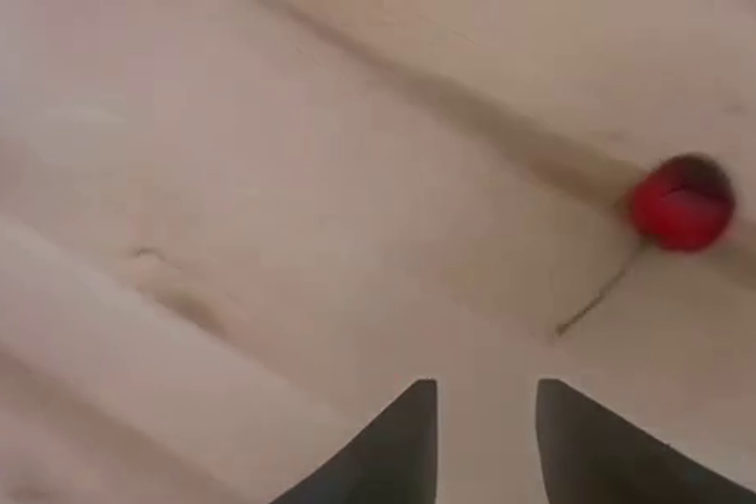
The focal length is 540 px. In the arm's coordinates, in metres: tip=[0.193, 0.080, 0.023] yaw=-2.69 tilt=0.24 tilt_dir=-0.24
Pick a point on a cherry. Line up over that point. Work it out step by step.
Cherry: pixel (681, 201)
Going straight down, the gripper lands at: (508, 343)
Gap right in the picture ≈ 0.041 m
Gap up in the picture ≈ 0.038 m
Picture right, in the arm's axes = (cos(yaw), sin(yaw)) = (cos(-2.69), sin(-2.69)) = (-0.900, -0.436)
Picture up, in the arm's axes = (-sin(yaw), cos(yaw)) = (0.436, -0.900)
Move = gap right × picture right + gap up × picture up = 0.041 × (-0.900, -0.436) + 0.038 × (0.436, -0.900) = (-0.020, -0.052) m
New position = tip + move = (0.193, 0.080) + (-0.020, -0.052) = (0.173, 0.028) m
Length of the move = √((-0.020)² + (-0.052)²) = 0.056 m
Lined up to begin with (within 0.02 m)? 0.056 ≥ 0.02, so no
